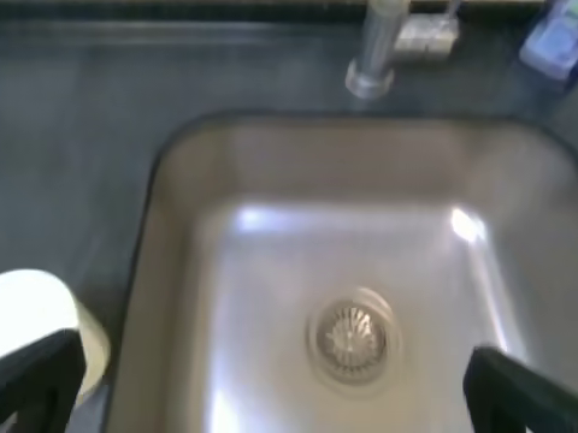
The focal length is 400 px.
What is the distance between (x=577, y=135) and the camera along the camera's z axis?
0.415 meters

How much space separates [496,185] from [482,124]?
0.286 ft

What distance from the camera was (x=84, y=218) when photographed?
339 millimetres

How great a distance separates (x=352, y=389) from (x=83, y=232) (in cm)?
29.1

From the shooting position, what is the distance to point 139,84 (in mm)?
419

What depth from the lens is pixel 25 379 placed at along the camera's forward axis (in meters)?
0.073

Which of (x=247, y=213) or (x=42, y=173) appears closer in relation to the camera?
(x=42, y=173)

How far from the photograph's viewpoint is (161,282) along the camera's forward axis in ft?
1.222

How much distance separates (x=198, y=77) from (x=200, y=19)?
0.084m

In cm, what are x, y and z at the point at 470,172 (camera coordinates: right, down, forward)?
(21.7, -5.3, 48.1)

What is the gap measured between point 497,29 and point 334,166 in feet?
0.870

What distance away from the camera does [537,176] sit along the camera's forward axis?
442mm

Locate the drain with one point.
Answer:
(352, 334)

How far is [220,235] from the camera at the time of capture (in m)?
0.474

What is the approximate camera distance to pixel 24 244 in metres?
0.325

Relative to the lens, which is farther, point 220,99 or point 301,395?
point 220,99

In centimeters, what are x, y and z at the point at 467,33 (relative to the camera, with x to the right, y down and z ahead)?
(21.6, -22.3, 48.6)

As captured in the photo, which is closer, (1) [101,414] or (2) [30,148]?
(1) [101,414]
